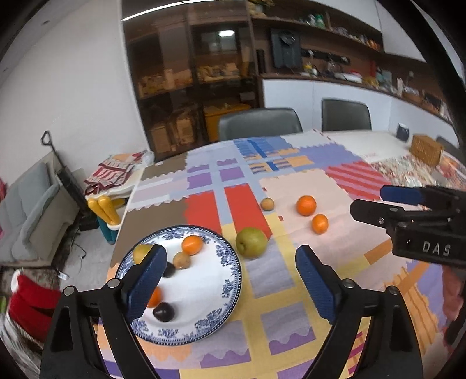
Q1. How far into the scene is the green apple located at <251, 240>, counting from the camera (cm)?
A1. Somewhere near 25.0 cm.

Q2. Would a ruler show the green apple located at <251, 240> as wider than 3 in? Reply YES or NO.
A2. NO

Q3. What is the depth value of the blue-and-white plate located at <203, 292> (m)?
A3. 0.228 m, roughly.

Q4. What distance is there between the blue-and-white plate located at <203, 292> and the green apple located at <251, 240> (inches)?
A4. My estimate is 4.1 in.

